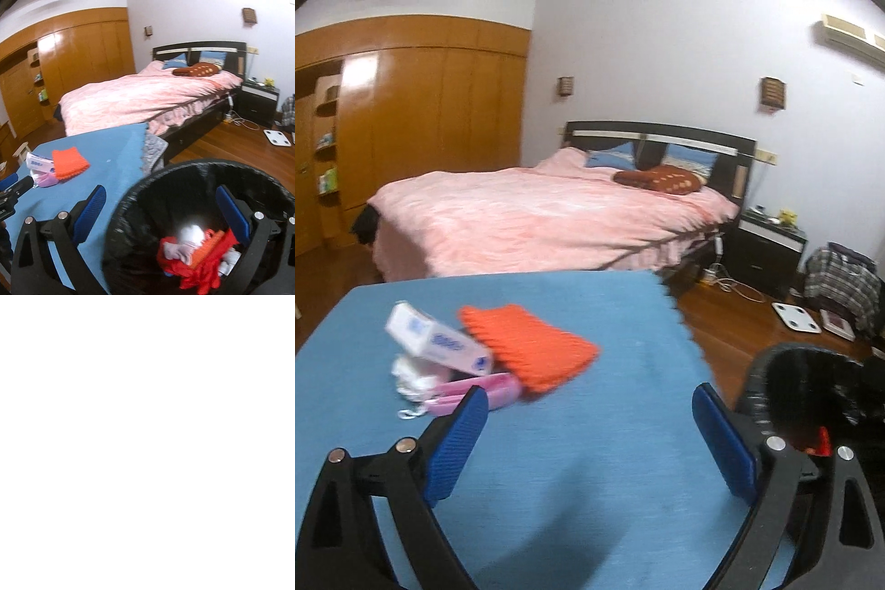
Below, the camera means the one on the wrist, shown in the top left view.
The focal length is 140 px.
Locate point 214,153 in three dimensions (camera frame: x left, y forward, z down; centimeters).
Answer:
(-53.9, 103.9, 5.0)

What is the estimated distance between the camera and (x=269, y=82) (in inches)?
41.88

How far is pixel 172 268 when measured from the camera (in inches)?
8.36

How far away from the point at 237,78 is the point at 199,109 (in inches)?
39.57

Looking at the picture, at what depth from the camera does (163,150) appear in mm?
585

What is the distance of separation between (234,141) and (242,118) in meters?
0.57

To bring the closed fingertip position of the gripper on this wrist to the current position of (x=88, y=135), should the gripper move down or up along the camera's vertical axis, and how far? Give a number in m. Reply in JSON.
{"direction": "up", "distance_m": 0.086}

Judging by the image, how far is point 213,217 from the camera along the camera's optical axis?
27.2 cm

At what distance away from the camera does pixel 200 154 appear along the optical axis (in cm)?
106.2

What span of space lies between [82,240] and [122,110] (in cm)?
74.0

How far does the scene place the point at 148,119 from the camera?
803 mm

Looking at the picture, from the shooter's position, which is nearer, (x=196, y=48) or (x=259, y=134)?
(x=259, y=134)

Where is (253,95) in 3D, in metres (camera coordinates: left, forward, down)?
(-1.189, 1.165, -0.612)

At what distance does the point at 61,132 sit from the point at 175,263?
2504 mm

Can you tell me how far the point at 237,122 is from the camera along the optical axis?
4.509 ft

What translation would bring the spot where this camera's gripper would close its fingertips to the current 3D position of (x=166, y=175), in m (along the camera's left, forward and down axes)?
(-0.023, 0.141, 0.017)

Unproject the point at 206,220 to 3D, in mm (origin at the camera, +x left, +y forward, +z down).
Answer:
(-136, 274, 173)

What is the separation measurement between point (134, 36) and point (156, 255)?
154.18 inches

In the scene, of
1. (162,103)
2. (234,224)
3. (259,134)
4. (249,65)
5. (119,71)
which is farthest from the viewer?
(119,71)

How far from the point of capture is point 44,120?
2.66 metres

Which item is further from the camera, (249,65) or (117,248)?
(249,65)

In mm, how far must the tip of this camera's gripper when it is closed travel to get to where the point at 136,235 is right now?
122

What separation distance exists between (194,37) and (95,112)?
213.2 cm

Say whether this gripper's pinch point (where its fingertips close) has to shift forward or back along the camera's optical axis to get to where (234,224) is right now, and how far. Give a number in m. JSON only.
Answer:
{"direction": "back", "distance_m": 0.062}

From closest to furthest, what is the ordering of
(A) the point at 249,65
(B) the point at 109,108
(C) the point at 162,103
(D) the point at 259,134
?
(B) the point at 109,108 < (C) the point at 162,103 < (D) the point at 259,134 < (A) the point at 249,65

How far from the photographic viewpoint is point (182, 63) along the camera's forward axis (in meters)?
1.90

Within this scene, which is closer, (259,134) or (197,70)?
(259,134)
